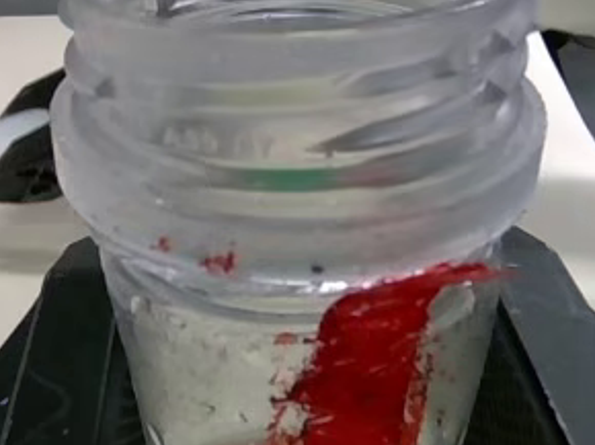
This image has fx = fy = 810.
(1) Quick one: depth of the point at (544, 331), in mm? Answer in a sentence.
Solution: The camera sees the point at (544, 331) at a depth of 69 millimeters.
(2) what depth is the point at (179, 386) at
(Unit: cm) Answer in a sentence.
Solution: The camera sees the point at (179, 386) at a depth of 6.6 centimeters.
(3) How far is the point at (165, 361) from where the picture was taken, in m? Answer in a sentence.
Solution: The point at (165, 361) sits 0.066 meters from the camera.
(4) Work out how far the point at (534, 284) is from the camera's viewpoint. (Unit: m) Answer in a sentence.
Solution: In camera coordinates, the point at (534, 284) has a depth of 0.074 meters.
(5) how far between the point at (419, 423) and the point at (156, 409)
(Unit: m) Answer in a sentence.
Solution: distance from the point at (419, 423) to the point at (156, 409) is roughly 0.022 meters
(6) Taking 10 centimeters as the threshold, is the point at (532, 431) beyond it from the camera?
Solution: no
